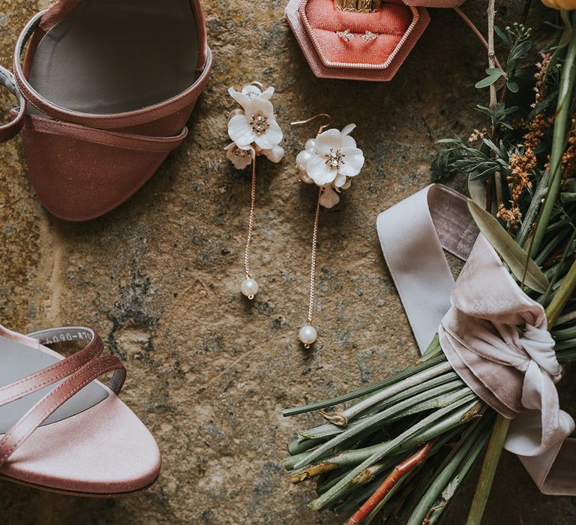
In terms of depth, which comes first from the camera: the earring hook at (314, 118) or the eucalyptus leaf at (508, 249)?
The eucalyptus leaf.
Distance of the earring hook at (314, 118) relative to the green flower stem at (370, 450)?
15.1 centimetres.
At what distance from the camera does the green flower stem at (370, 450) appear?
35.0 centimetres.
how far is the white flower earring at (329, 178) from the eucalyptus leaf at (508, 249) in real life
8.5 centimetres.
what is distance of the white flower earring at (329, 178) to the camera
37.9 centimetres.
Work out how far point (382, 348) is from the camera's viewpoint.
39.6 centimetres.
